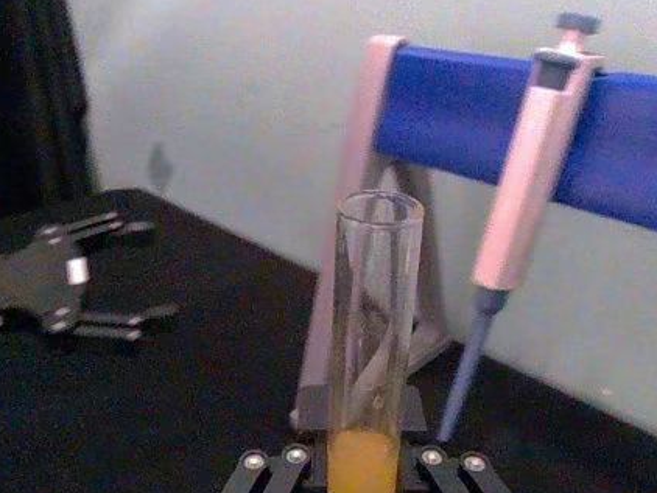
<question>From pixel x=182, y=447, how far is pixel x=215, y=291, in millimetres? Leave out the unit.</question>
<answer>216</answer>
<question>Tell me which of pixel x=182, y=447 and pixel x=439, y=260 sits nearer to the lens.</question>
<answer>pixel x=182, y=447</answer>
<question>What's the length of the vector from pixel x=653, y=52 to pixel x=439, y=260, in millimetres? Leave out the unit.</question>
<answer>238</answer>
